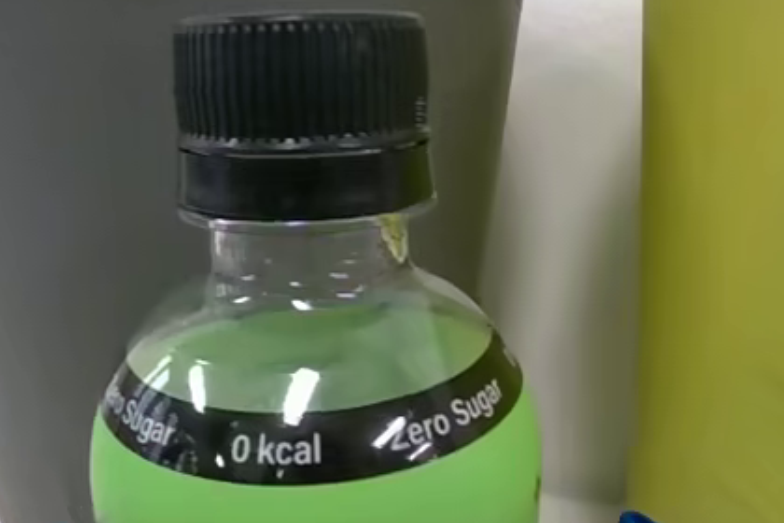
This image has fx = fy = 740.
(1) What vertical direction in the picture is the green-labelled bottle from the black cap at x=305, y=116, up or down?
Solution: down
(2) With the gripper fingers opening to 1 cm, is the black cap at x=305, y=116 too wide to fit between them?
Solution: yes
